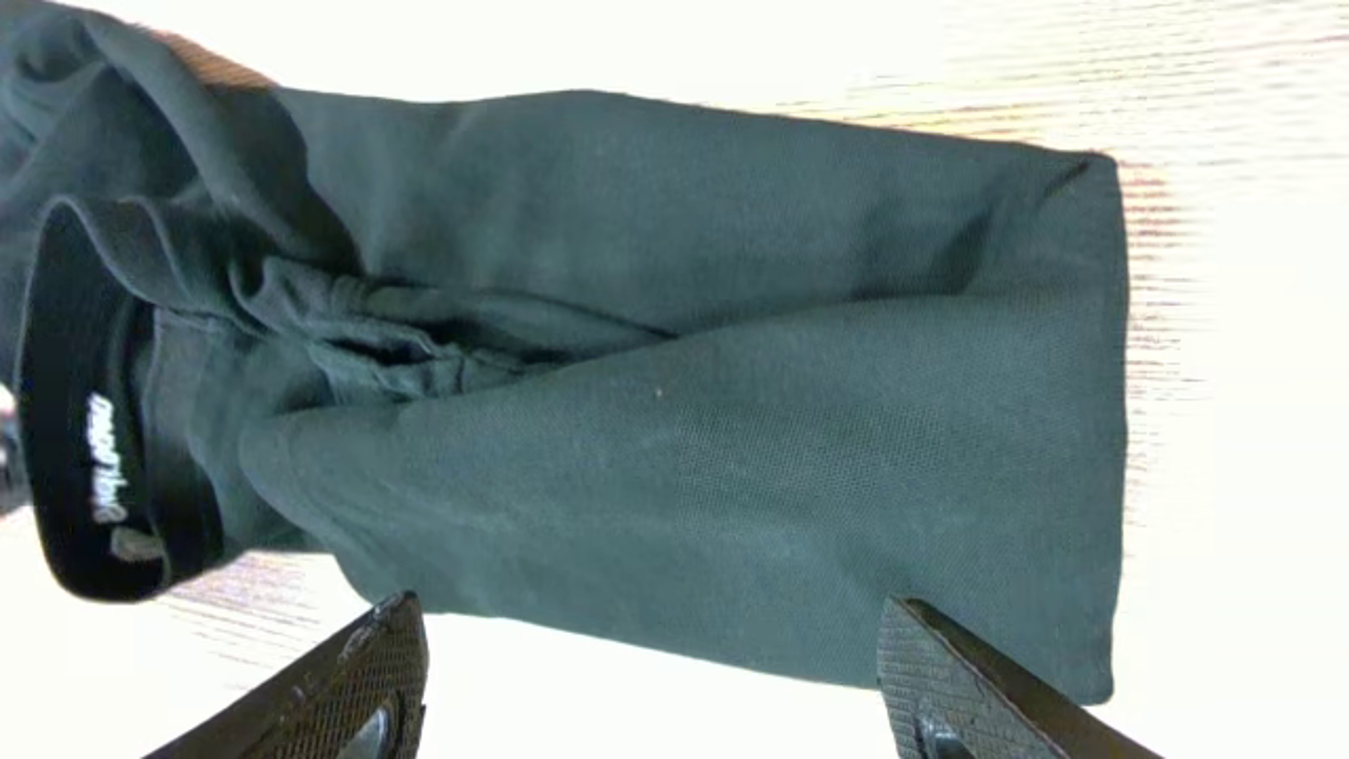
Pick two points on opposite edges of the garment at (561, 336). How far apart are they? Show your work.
True size ≈ 15.9 cm
Edges: (529, 620), (589, 94)
Size in pixels = √((589 - 529)² + (620 - 94)²) = 529 px
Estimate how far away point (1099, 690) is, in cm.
16.6
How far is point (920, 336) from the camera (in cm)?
15.4
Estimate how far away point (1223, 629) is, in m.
0.164
